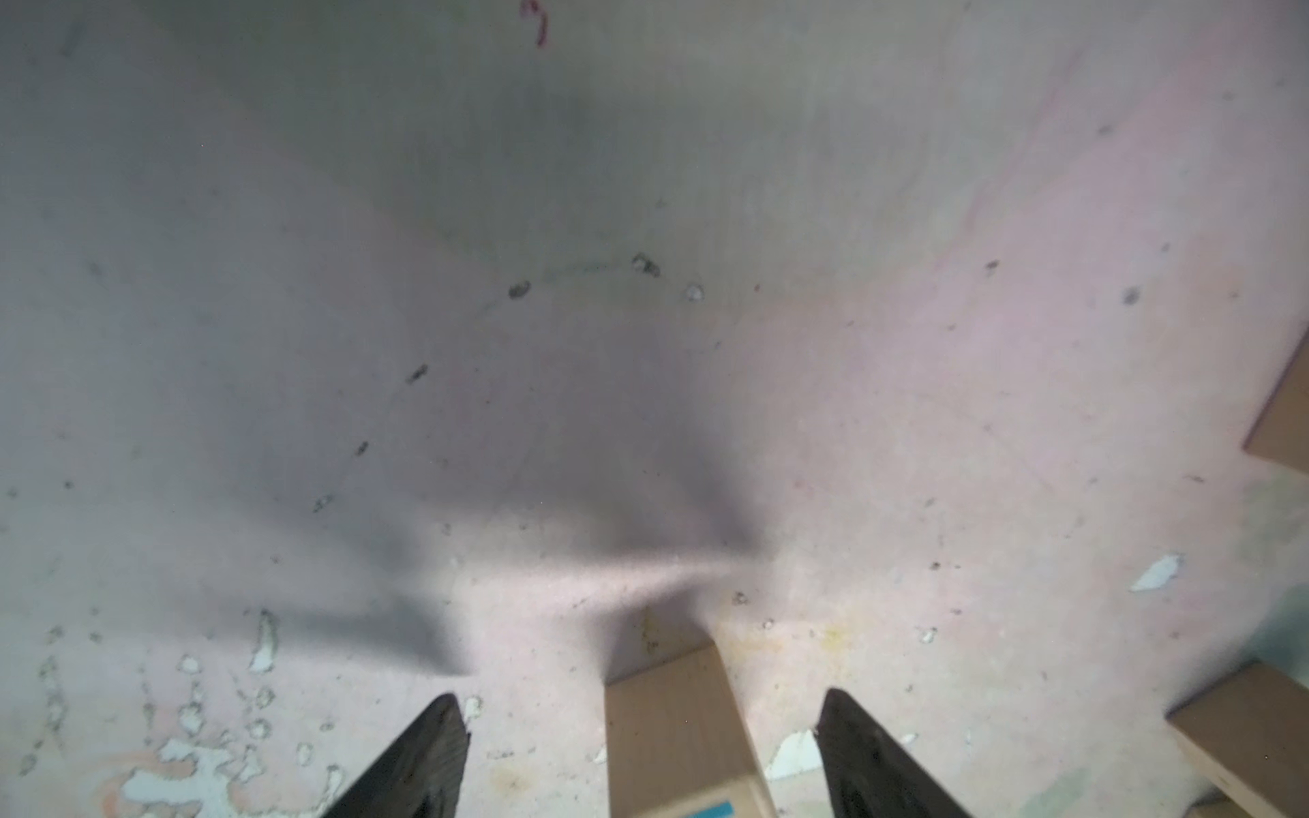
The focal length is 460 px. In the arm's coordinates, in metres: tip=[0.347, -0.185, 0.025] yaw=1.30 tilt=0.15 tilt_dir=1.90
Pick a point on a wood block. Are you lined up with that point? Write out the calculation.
Wood block: at (684, 765)
Spot straight below the gripper: (634, 657)
Gap right in the picture ≈ 0.006 m
Gap up in the picture ≈ -0.004 m
Picture right, in the arm's axes = (cos(yaw), sin(yaw)) = (cos(1.30), sin(1.30)) = (0.267, 0.964)
Picture up, in the arm's axes = (-sin(yaw), cos(yaw)) = (-0.964, 0.267)
Move = gap right × picture right + gap up × picture up = 0.006 × (0.267, 0.964) + (-0.004) × (-0.964, 0.267) = (0.005, 0.005) m
Target = tip + move = (0.347, -0.185) + (0.005, 0.005) = (0.352, -0.180) m
Length of the move = √(0.005² + 0.005²) = 0.007 m
Lined up (within 0.02 m)? 0.007 < 0.02, so yes
